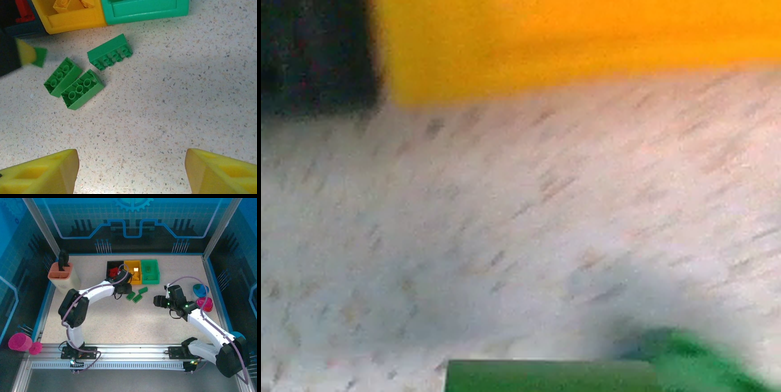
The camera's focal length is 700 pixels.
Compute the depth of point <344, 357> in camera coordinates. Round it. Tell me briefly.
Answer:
Maybe 15 centimeters.
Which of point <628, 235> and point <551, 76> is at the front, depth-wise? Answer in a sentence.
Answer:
I'd say point <551, 76>.
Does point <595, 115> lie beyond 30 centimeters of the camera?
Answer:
No
